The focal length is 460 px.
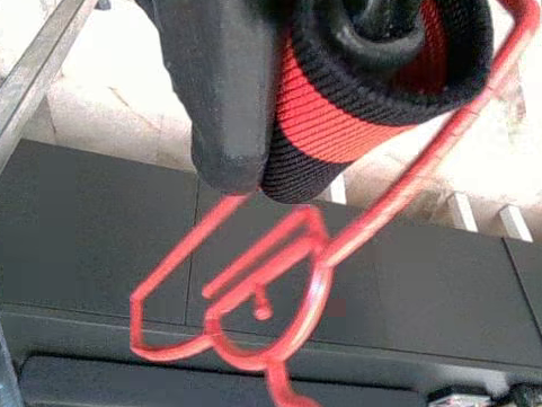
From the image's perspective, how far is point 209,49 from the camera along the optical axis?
0.06 metres

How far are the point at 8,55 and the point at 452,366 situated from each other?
105.2 cm

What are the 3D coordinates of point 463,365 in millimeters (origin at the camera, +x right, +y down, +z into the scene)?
(362, 305, 870)

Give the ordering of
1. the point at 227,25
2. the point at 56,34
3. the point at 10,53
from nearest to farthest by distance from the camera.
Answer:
the point at 227,25 → the point at 56,34 → the point at 10,53

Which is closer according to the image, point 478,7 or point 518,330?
point 478,7

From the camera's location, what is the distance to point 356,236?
126mm

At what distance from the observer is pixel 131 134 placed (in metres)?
0.99

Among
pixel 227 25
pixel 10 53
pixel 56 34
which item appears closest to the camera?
pixel 227 25

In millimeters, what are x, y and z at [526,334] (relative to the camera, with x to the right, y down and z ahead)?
(509, 260, 923)

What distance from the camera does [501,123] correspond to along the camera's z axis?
1068 mm

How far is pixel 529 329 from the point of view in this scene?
931 mm

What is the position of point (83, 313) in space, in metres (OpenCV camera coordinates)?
(-0.287, 0.169, 0.689)

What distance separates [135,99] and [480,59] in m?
0.95

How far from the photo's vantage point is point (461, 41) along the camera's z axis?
0.06 m

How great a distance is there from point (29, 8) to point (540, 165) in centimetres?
118.6

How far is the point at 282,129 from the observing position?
0.07 m

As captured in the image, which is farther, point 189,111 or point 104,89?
point 104,89

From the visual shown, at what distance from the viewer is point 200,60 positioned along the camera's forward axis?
2.48 inches

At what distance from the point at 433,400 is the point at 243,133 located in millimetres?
933

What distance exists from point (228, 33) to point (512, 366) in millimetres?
997

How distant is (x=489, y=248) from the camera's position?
3.590ft

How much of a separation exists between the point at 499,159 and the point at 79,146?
1.00m

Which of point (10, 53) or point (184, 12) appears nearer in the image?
point (184, 12)
